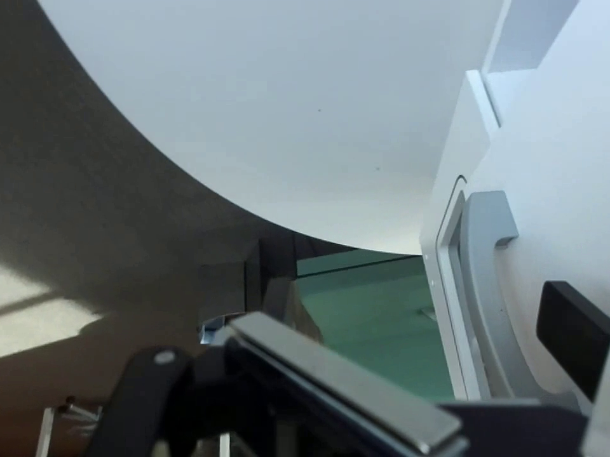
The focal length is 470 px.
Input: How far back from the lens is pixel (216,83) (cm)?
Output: 42.1 cm
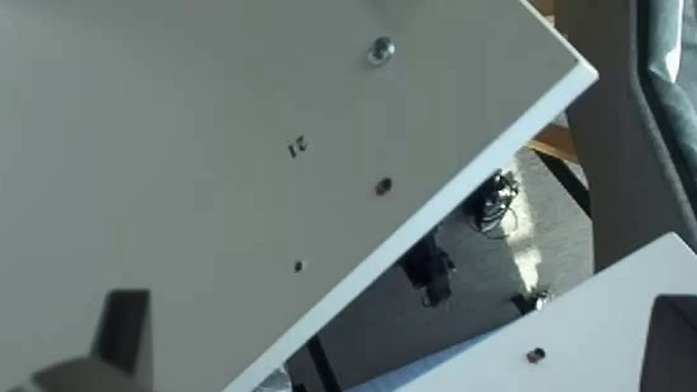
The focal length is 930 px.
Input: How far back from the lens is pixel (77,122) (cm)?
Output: 33.0 cm
